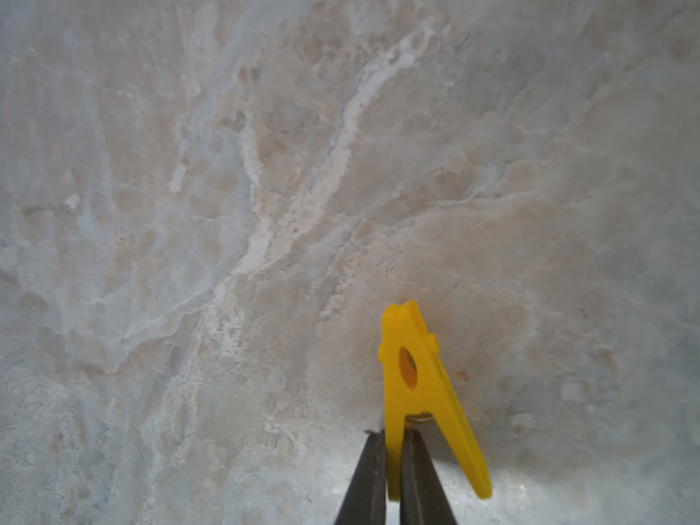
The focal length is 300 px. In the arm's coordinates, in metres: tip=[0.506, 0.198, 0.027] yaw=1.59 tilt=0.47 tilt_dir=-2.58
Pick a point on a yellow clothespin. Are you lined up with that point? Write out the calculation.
Yellow clothespin: at (418, 396)
Going straight down, the gripper lands at: (394, 444)
Offset right in the image ≈ 0.008 m
Offset up in the image ≈ 0.019 m
Image right, in the arm's axes = (cos(yaw), sin(yaw)) = (cos(1.59), sin(1.59)) = (-0.019, 1.000)
Image up, in the arm's axes = (-sin(yaw), cos(yaw)) = (-1.000, -0.019)
Move = offset right · image right + offset up · image up = 0.008 · (-0.019, 1.000) + 0.019 · (-1.000, -0.019) = (-0.019, 0.008) m
Goal = tip + move = (0.506, 0.198) + (-0.019, 0.008) = (0.487, 0.206) m
Distance to move = √((-0.019)² + 0.008²) = 0.021 m
Lined up (within 0.02 m)? 0.021 ≥ 0.02, so no
